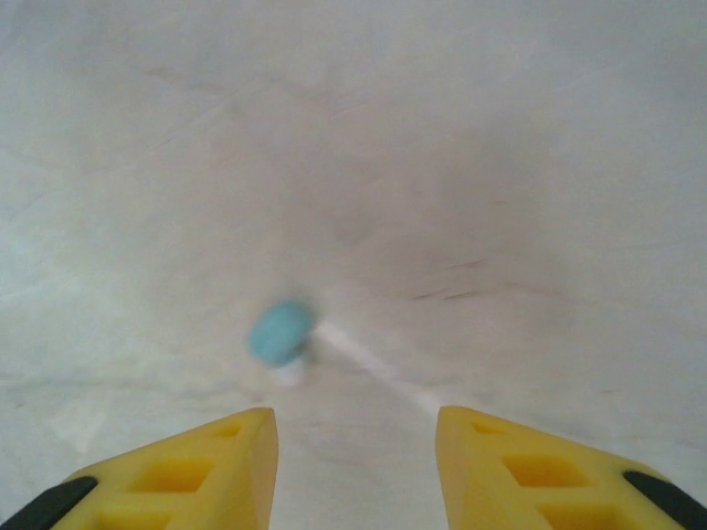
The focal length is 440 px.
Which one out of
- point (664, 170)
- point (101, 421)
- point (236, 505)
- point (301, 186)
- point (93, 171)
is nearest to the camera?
point (236, 505)

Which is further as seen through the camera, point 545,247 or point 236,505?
point 545,247

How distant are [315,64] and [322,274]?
0.06 m

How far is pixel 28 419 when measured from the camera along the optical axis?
0.19m

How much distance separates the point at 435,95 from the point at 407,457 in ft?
0.36

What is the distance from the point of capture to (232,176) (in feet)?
0.45

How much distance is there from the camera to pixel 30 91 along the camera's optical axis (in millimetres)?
154

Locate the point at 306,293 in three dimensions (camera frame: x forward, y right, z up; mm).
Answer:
(139, -13, -9)

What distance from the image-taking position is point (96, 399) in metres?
0.18

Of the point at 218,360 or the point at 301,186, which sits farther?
the point at 218,360

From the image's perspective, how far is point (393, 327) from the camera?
0.437 ft

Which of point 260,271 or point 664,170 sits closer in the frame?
point 664,170

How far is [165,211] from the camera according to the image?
148 millimetres

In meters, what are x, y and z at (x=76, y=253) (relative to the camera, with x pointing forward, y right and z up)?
(0.164, -0.103, 0.005)

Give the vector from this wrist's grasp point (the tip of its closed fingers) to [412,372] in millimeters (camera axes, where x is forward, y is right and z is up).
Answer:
(42, 18, 2)

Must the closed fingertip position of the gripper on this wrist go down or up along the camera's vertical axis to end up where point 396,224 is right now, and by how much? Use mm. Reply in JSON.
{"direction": "up", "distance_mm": 47}

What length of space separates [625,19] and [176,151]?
0.427ft

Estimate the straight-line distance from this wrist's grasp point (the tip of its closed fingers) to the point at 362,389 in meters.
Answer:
0.05

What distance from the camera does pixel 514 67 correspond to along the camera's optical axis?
4.30 inches

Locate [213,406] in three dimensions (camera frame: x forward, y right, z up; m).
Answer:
(0.160, -0.050, -0.052)

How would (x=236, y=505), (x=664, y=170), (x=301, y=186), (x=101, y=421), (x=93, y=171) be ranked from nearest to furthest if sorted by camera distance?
(x=236, y=505), (x=664, y=170), (x=301, y=186), (x=93, y=171), (x=101, y=421)

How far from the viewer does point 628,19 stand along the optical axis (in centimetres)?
10.1

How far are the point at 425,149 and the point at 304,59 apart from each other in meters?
0.04

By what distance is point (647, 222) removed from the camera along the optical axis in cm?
10.8

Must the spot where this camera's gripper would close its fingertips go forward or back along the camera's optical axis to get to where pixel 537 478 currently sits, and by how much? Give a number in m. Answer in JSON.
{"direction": "back", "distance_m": 0.021}

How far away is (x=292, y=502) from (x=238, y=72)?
0.15 meters

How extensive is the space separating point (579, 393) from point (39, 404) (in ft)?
0.70
